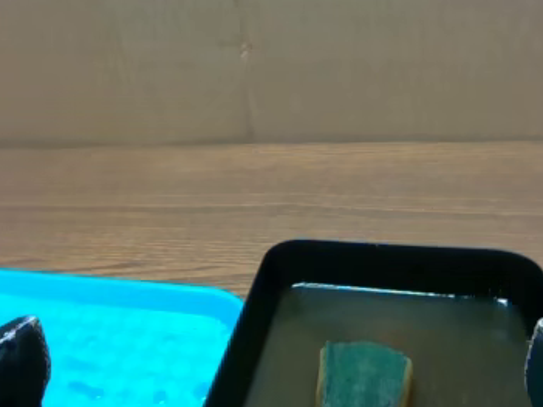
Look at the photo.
In the left-right direction, the sponge at column 362, row 387 is displaced from the claw by 0.04 m to the right.
Seen from the wrist camera, the sponge at column 362, row 387 sits off the gripper axis vertically, at 0.15 m down.
In the pointing direction, the distance still to close between the jaws and the sponge at column 362, row 387 is 0.12 m.
